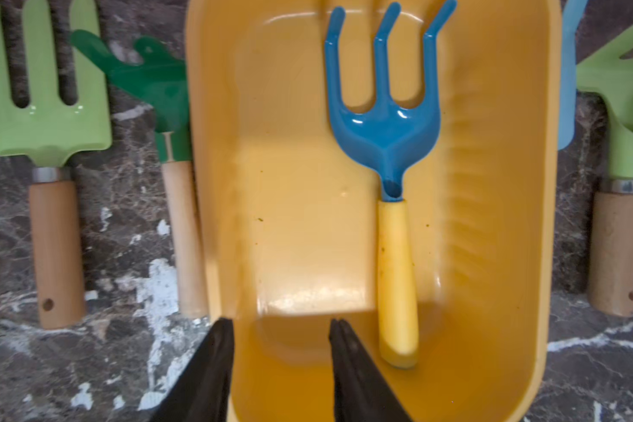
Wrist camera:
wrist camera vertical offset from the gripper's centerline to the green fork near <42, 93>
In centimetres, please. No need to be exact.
Up 5cm
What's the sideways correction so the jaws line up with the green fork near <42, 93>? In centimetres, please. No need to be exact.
Left 14cm
